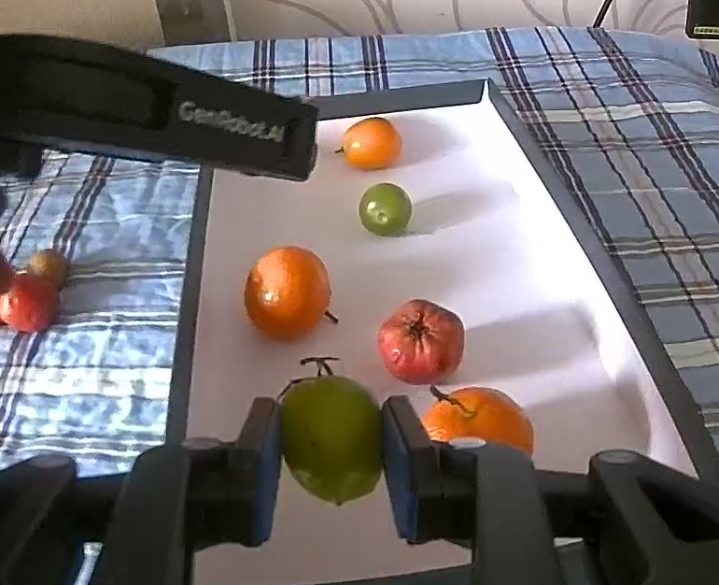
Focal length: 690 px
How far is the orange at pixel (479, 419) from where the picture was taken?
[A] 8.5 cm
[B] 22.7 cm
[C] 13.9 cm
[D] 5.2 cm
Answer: B
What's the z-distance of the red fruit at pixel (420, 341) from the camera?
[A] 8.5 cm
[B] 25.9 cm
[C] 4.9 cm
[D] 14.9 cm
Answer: B
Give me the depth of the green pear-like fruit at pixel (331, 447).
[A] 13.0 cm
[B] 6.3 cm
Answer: A
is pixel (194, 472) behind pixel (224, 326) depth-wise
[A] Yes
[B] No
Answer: B
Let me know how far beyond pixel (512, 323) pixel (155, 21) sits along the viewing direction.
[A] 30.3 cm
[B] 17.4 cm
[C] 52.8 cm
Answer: A
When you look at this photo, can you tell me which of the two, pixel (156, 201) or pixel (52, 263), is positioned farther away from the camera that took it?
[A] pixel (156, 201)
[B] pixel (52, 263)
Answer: A
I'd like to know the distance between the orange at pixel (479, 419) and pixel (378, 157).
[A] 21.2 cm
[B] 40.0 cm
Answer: A
